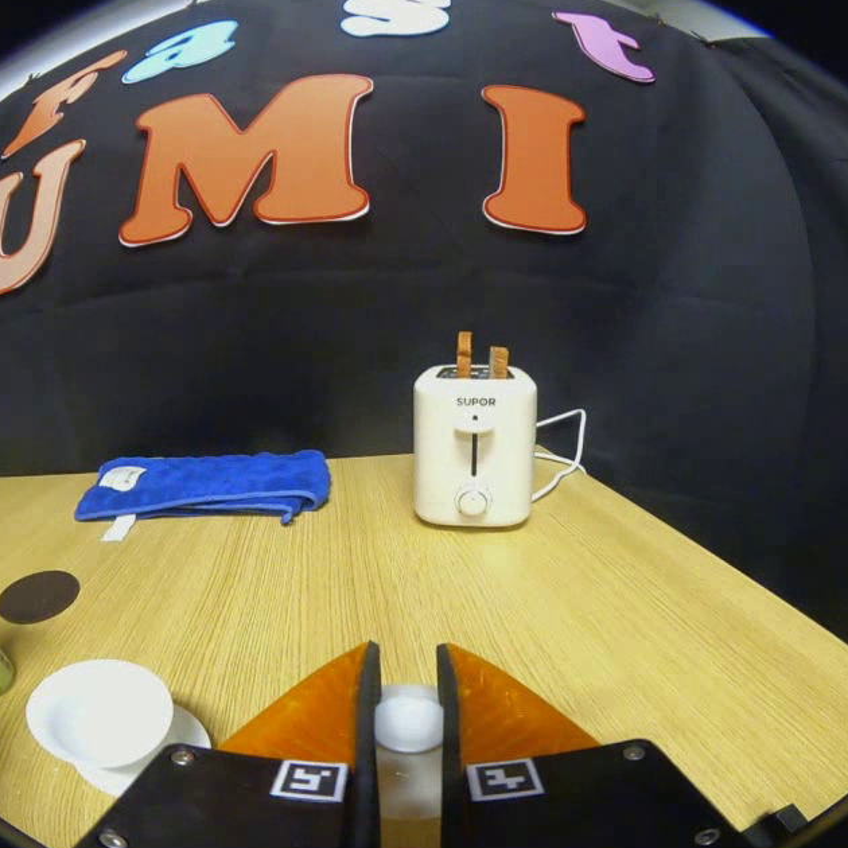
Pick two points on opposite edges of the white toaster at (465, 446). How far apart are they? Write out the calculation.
Actual span ≈ 12.2 cm
Endpoints: (413, 446), (533, 446)
Span in the image = 533 − 413 = 120 px
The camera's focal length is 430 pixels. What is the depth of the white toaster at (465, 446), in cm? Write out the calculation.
Depth = focal length × actual span / span in the image = 430 × 12.2 / 120 = 43.7 cm
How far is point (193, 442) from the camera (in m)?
0.661
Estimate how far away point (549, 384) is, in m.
0.668
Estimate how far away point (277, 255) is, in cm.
54.7
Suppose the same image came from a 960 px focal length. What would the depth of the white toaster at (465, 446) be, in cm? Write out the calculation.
Depth = focal length × actual span / span in the image = 960 × 12.2 / 120 = 97.6 cm
